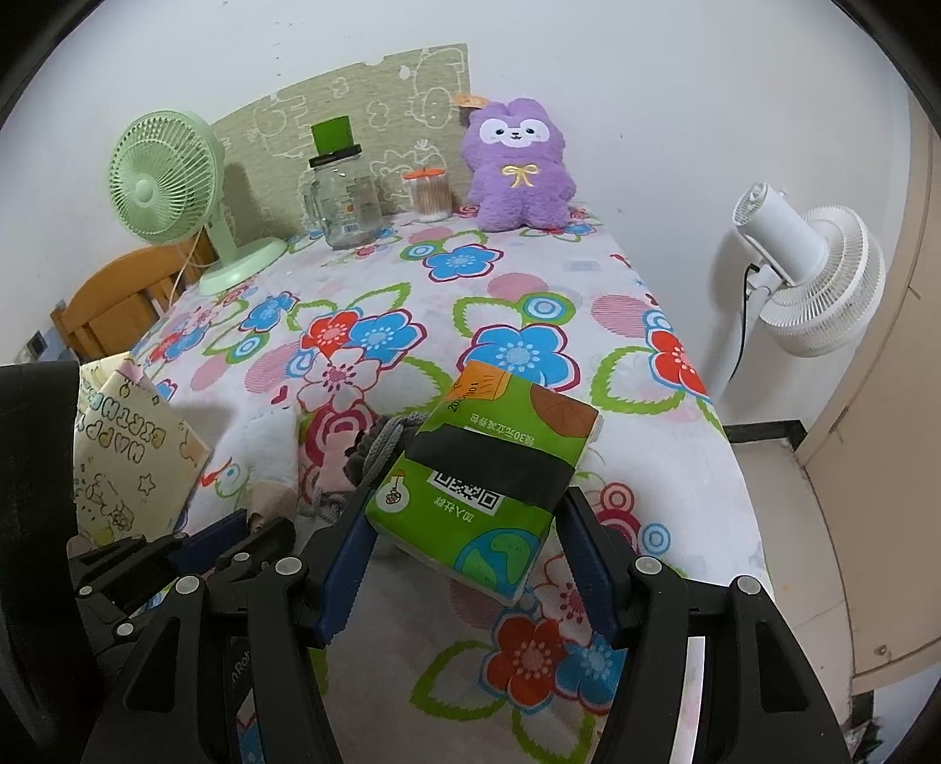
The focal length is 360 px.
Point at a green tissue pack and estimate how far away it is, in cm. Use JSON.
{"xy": [469, 499], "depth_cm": 10.3}
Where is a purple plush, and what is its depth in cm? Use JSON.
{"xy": [511, 147], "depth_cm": 36.4}
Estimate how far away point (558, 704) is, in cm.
10.0
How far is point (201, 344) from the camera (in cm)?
33.3
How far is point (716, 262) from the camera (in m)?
0.54
